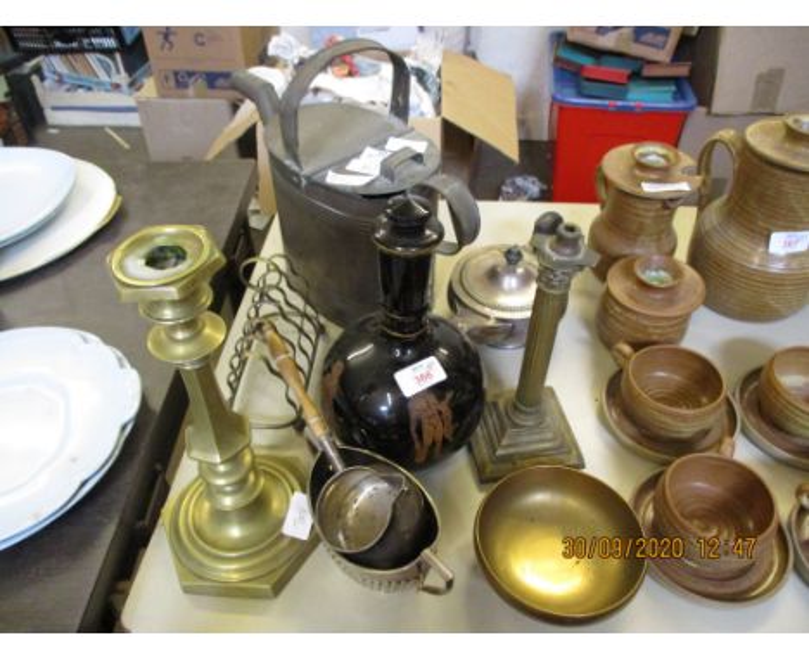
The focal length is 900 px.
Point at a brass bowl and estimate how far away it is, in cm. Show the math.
Pixel: (541, 544)
Endpoints: (488, 495), (631, 596)
Apparent size = √((631 - 488)² + (596 - 495)²) = 175 px
Physical size ≈ 12.3 cm
Distance from the camera = focal length · physical size / apparent size = 900 · 12.3 / 175 = 63.3 cm
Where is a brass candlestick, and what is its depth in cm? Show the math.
Pixel: (215, 436)
Endpoints: (159, 225), (256, 596)
Apparent size = √((256 - 159)² + (596 - 225)²) = 383 px
Physical size ≈ 25.4 cm
Distance from the camera = focal length · physical size / apparent size = 900 · 25.4 / 383 = 59.7 cm
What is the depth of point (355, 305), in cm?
75.6
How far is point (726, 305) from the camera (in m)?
0.797
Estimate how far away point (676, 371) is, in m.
0.723
